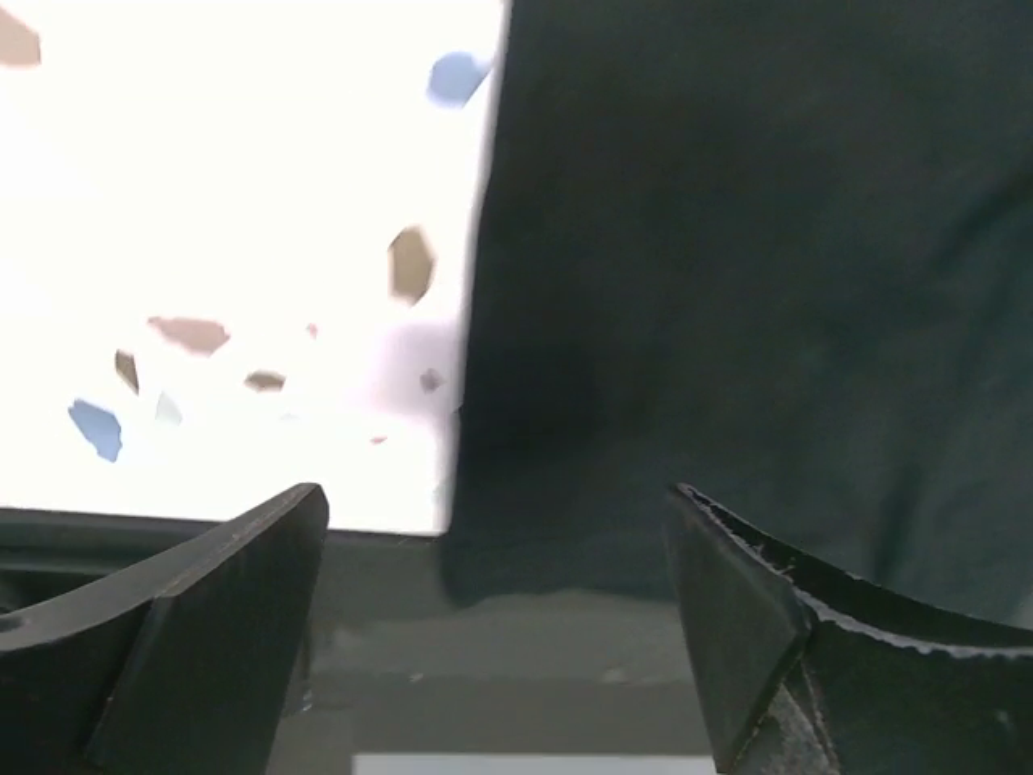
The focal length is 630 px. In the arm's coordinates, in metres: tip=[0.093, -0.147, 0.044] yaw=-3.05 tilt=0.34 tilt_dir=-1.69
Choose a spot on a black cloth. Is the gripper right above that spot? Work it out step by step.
Black cloth: pixel (754, 278)
Spot straight below the gripper: (486, 409)
Error right in the image ≈ 0.073 m
Error up in the image ≈ 0.039 m
Image right, in the arm's axes = (cos(yaw), sin(yaw)) = (cos(-3.05), sin(-3.05)) = (-0.996, -0.091)
Image up, in the arm's axes = (-sin(yaw), cos(yaw)) = (0.091, -0.996)
Move = error right * image right + error up * image up = 0.073 * (-0.996, -0.091) + 0.039 * (0.091, -0.996) = (-0.069, -0.045) m
Target = tip + move = (0.093, -0.147) + (-0.069, -0.045) = (0.024, -0.192) m
Length of the move = sqrt((-0.069)^2 + (-0.045)^2) = 0.082 m
Lined up (within 0.02 m)? 0.082 >= 0.02, so no
